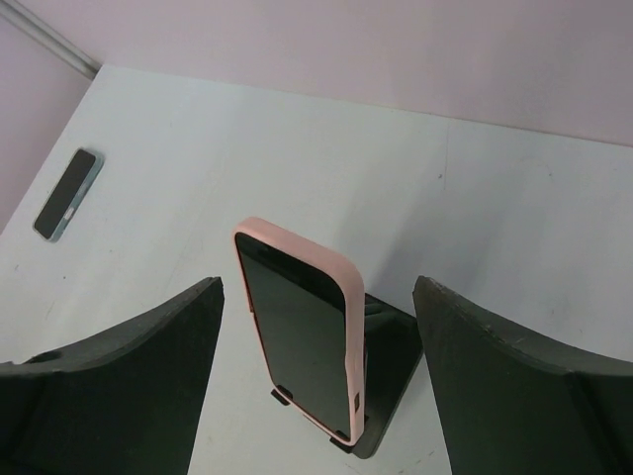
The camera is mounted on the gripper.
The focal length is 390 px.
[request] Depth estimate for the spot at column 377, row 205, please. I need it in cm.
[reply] 36.2 centimetres
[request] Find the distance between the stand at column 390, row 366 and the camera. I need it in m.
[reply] 0.300 metres
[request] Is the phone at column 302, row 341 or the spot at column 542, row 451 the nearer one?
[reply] the spot at column 542, row 451
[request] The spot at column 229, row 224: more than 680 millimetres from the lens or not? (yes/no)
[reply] no
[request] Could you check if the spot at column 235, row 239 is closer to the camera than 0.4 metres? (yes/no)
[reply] yes
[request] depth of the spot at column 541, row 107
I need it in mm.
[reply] 285 millimetres
